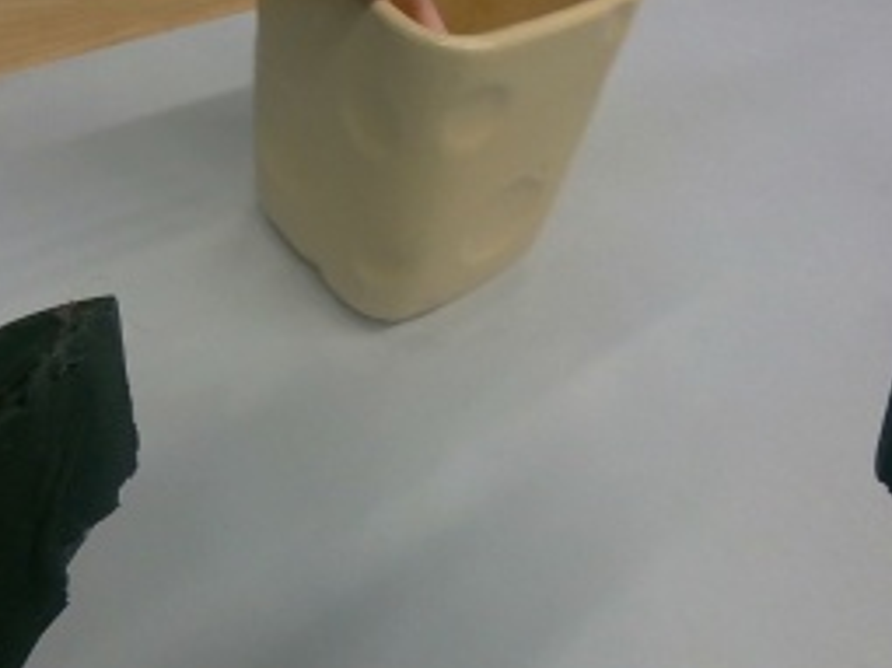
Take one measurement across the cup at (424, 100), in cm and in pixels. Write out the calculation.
Actual size ≈ 9.8 cm
Edge pixels: (257, 98), (596, 104)
Apparent size = √((596 − 257)² + (104 − 98)²) = 339 px
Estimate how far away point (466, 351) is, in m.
0.250
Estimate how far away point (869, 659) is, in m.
0.212
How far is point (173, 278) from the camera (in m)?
0.246
